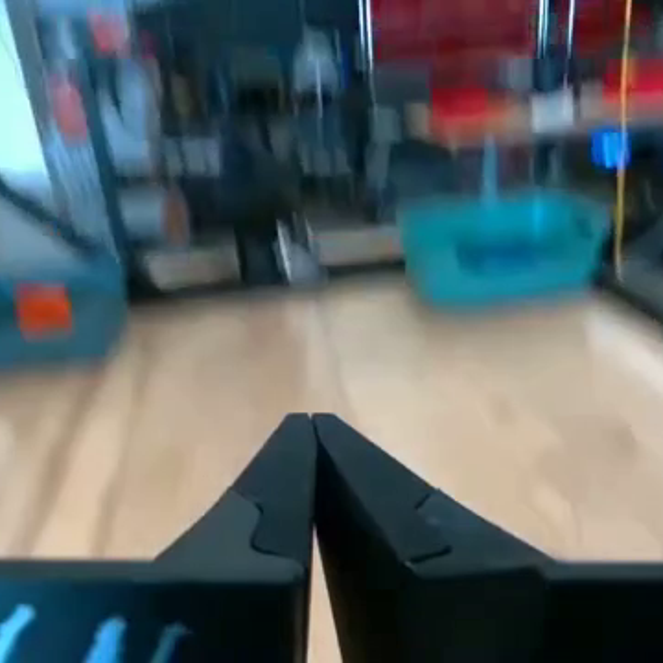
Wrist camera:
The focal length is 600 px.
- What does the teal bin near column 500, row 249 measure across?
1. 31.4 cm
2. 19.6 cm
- 2. 19.6 cm
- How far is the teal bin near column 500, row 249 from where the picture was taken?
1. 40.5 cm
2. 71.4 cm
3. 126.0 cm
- 2. 71.4 cm
